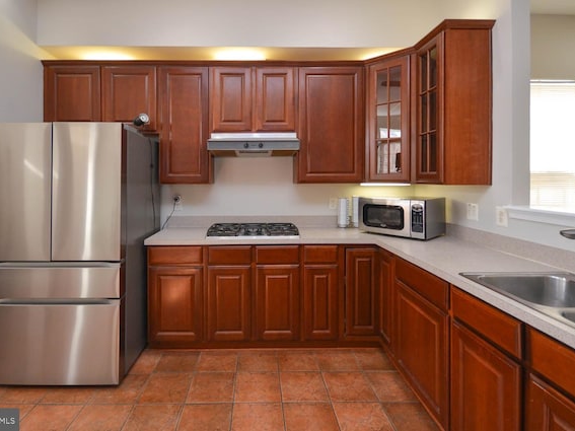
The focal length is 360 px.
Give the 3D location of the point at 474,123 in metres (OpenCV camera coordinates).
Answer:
(1.17, -0.58, 2.31)

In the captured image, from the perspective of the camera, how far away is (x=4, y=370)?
7.39 feet

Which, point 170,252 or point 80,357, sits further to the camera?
point 170,252

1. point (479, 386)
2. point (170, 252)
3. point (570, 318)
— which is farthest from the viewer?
point (170, 252)

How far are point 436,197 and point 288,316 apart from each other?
5.12ft

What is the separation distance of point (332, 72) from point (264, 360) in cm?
238

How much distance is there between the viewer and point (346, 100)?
3062mm

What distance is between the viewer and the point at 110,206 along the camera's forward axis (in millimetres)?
2287

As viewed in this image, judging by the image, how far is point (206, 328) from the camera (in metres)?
2.78

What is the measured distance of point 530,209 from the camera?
1.96 m

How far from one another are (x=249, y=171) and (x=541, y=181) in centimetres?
255

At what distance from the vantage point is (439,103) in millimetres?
2336

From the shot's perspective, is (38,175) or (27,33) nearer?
(38,175)

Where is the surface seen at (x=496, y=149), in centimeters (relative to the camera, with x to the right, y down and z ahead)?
(129, -41, 227)

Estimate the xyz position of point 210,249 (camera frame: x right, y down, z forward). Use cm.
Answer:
(-60, 27, 275)

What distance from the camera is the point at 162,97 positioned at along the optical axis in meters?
2.96

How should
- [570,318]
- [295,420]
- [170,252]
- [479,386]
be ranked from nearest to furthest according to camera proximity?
[570,318]
[479,386]
[295,420]
[170,252]

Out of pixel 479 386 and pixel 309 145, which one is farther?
pixel 309 145

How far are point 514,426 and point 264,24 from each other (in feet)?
10.0

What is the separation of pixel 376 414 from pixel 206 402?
3.31 feet

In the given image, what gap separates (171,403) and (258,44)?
275 centimetres

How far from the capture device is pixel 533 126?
3.18 metres

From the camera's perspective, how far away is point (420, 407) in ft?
7.08
